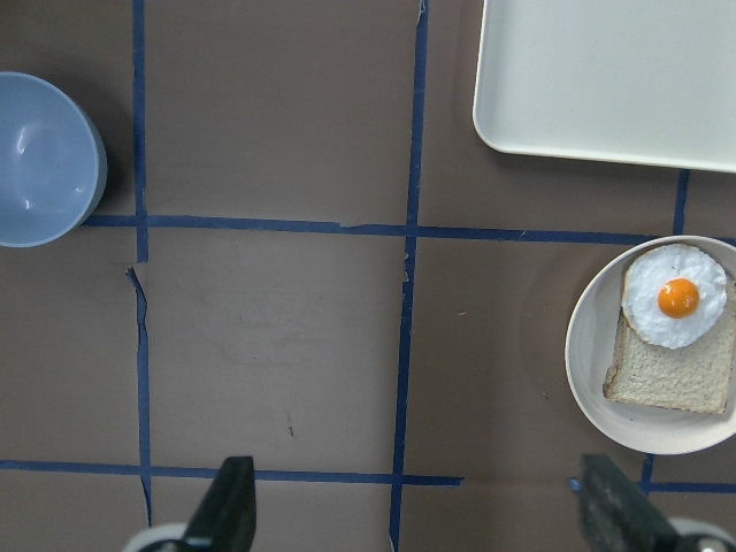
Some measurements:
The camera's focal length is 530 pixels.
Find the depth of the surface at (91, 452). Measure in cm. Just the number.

50.7

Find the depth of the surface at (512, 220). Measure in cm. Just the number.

48.1

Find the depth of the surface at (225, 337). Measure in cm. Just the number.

49.2

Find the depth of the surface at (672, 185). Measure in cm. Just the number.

47.8

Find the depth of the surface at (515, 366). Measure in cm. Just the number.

50.0

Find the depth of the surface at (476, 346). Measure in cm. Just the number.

49.7

